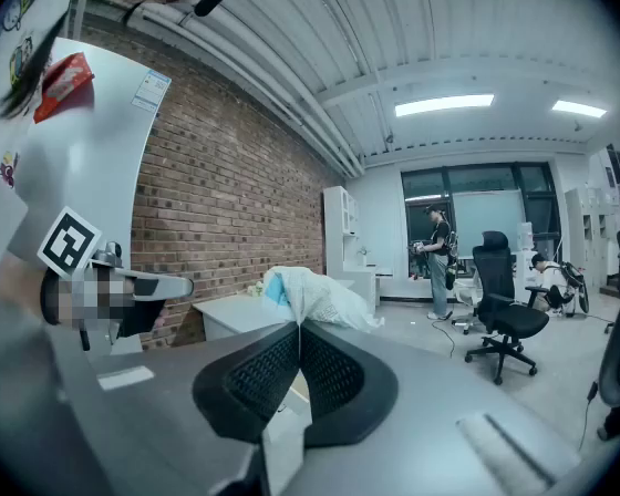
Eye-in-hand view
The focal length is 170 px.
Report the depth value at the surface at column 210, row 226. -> Roughly 38.7 in from the viewpoint.
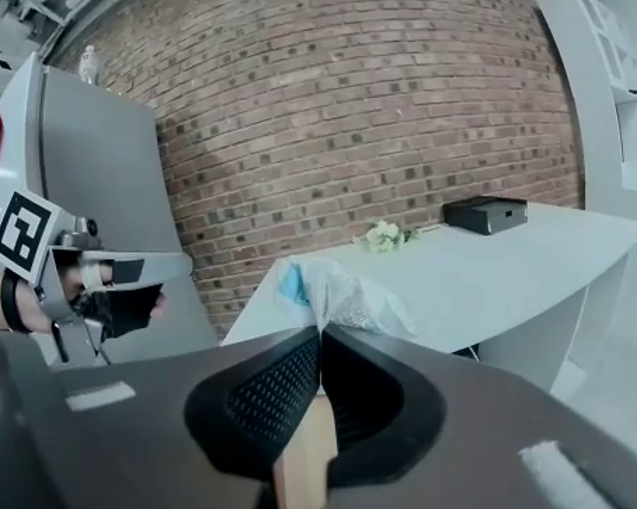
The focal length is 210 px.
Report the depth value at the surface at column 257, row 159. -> Roughly 30.1 in from the viewpoint.
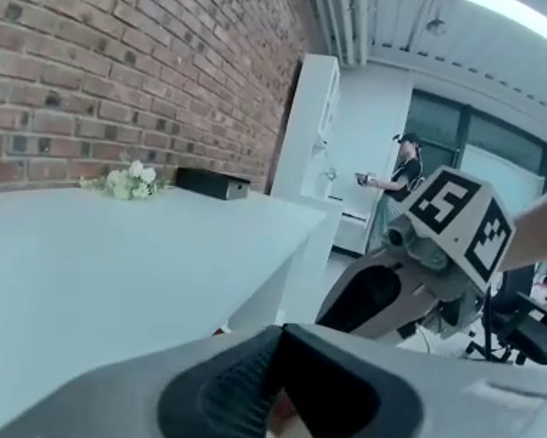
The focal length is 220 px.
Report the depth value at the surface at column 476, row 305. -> Roughly 5.6 in from the viewpoint.
